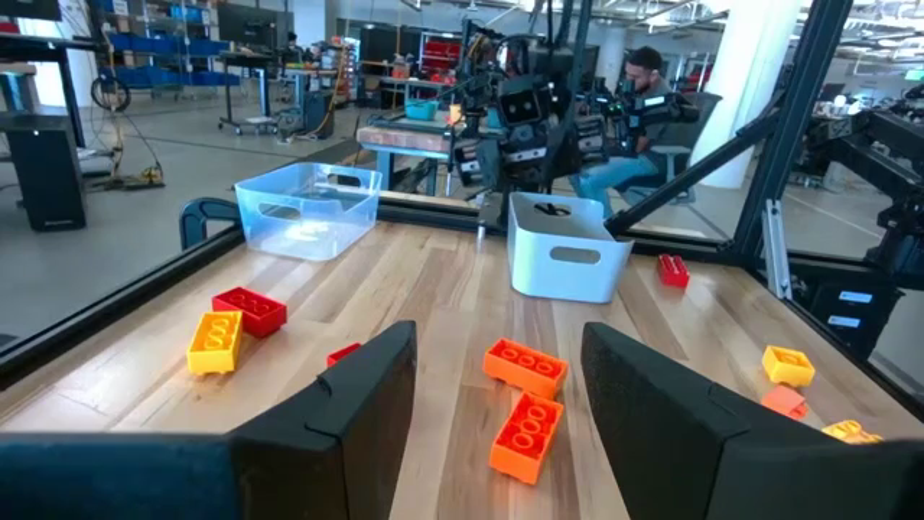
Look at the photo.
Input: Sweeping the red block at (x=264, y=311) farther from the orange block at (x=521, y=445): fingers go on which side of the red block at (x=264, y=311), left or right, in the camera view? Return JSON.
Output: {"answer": "right"}
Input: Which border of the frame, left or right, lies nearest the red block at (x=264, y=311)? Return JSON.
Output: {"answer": "left"}
